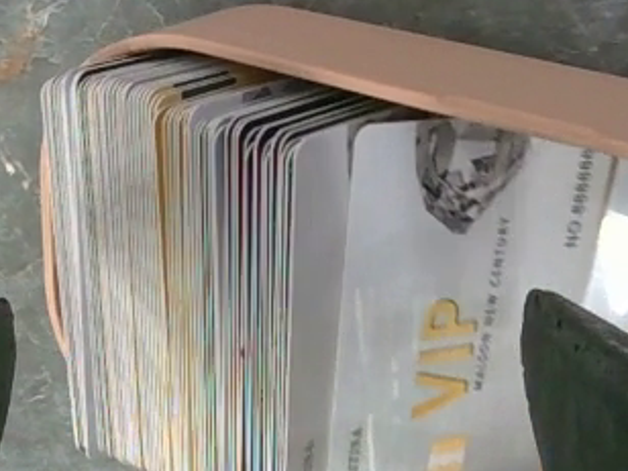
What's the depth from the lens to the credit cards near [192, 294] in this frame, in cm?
Maybe 15.9 cm.
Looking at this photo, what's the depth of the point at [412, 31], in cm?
That's 18.2 cm.
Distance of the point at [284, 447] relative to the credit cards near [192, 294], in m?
My estimate is 0.033 m.
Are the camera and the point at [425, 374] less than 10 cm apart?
No.
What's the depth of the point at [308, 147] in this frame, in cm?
Approximately 14.0 cm.
